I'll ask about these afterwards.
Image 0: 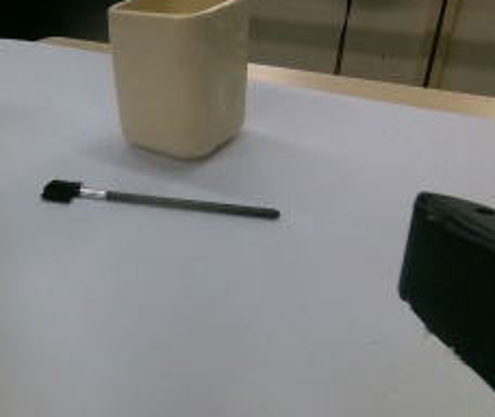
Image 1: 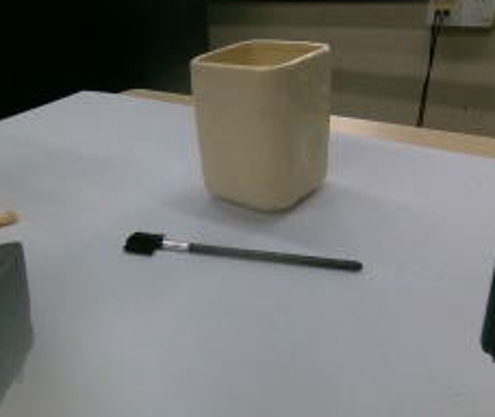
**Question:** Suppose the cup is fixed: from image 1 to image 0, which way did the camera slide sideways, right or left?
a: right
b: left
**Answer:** a

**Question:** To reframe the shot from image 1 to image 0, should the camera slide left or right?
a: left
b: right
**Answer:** b

